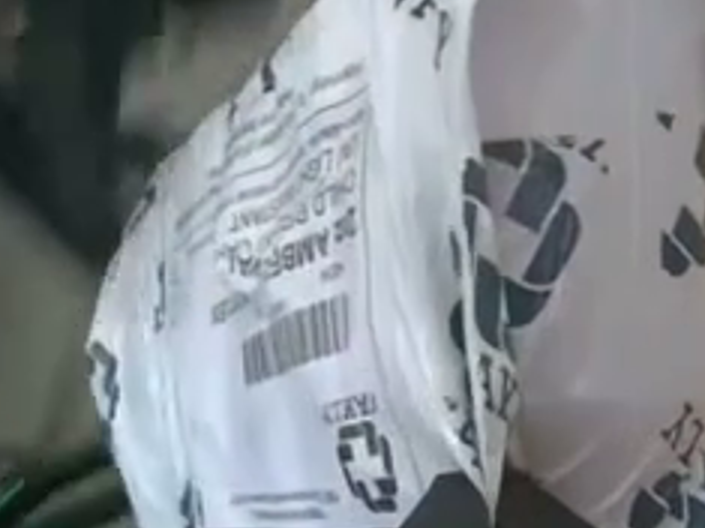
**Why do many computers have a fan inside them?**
The fan moves air past the hot parts to keep them from overheating.

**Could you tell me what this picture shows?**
It shows a close, blurry view of white plastic packaging with dark logos, a barcode and upside-down printed text, beside a pale pinkish surface with similar markings.

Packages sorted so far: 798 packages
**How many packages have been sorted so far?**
798 packages

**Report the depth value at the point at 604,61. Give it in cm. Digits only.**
12.2

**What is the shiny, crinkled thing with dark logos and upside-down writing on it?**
It is a plastic package with a printed label.

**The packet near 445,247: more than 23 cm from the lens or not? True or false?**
False.

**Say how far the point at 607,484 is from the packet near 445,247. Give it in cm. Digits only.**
3.7

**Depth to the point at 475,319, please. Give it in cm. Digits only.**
10.7

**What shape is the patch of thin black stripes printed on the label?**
It is roughly a rectangle, tilted a little.

